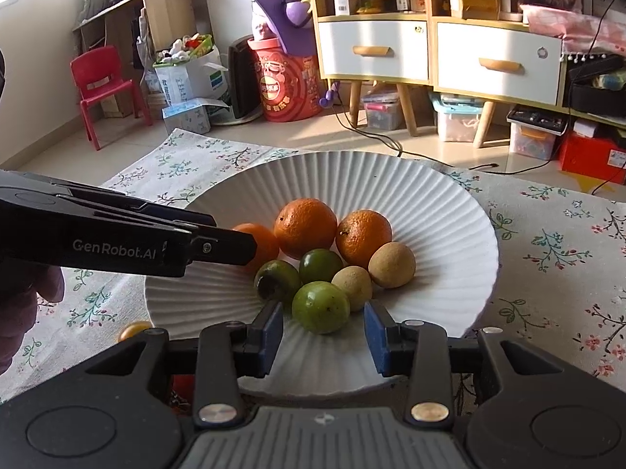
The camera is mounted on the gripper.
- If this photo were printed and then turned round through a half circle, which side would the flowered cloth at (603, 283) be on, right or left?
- left
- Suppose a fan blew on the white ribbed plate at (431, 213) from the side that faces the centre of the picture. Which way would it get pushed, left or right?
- right
